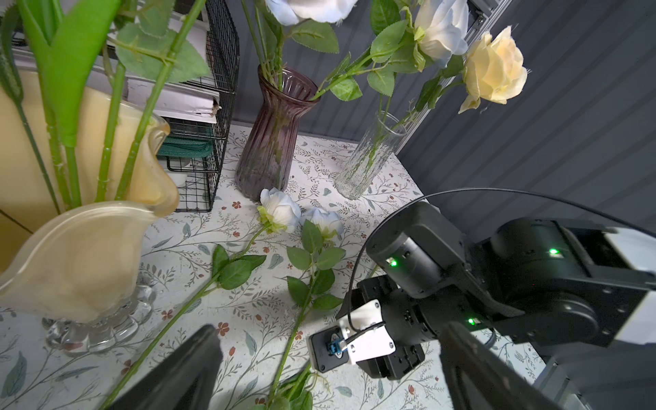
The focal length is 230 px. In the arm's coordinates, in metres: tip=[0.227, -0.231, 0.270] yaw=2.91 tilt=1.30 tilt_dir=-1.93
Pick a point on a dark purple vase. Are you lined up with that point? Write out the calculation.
Dark purple vase: at (267, 155)
Where the gripper would land if lowered vertically: below the picture
Error right in the picture ≈ -0.045 m
Error up in the picture ≈ 0.306 m
Picture right, in the arm's axes = (cos(yaw), sin(yaw)) = (cos(2.91), sin(2.91)) = (-0.973, 0.230)
Picture up, in the arm's axes = (-sin(yaw), cos(yaw)) = (-0.230, -0.973)
Move = error right × picture right + error up × picture up = -0.045 × (-0.973, 0.230) + 0.306 × (-0.230, -0.973) = (-0.027, -0.308) m
New position = tip + move = (0.227, -0.231) + (-0.027, -0.308) = (0.200, -0.539) m
Length of the move = √((-0.027)² + (-0.308)²) = 0.309 m
Lined up (within 0.02 m)? 0.309 ≥ 0.02, so no
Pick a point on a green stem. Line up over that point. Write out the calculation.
Green stem: at (167, 66)
Where the gripper would land if lowered vertically: below the picture
Error right in the picture ≈ -0.124 m
Error up in the picture ≈ 0.144 m
Picture right, in the arm's axes = (cos(yaw), sin(yaw)) = (cos(2.91), sin(2.91)) = (-0.973, 0.230)
Picture up, in the arm's axes = (-sin(yaw), cos(yaw)) = (-0.230, -0.973)
Move = error right × picture right + error up × picture up = -0.124 × (-0.973, 0.230) + 0.144 × (-0.230, -0.973) = (0.088, -0.169) m
New position = tip + move = (0.227, -0.231) + (0.088, -0.169) = (0.315, -0.400) m
Length of the move = √(0.088² + (-0.169)²) = 0.191 m
Lined up before the move (within 0.02 m)? 0.191 ≥ 0.02, so no
